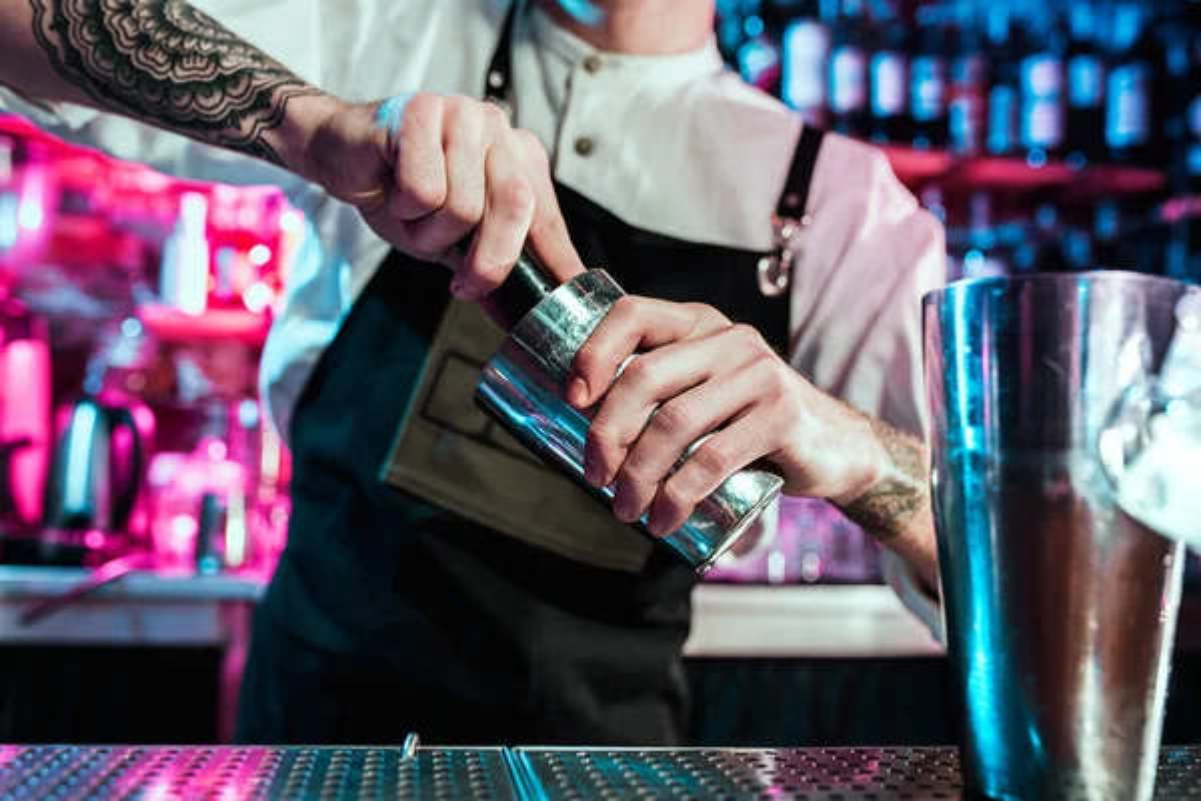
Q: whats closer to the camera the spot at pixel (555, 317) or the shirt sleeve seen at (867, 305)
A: The spot at pixel (555, 317).
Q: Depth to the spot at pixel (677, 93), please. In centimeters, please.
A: 106.9 centimeters.
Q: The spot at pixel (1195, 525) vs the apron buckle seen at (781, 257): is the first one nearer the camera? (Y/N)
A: Y.
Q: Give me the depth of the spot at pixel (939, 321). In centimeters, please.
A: 63.9 centimeters.
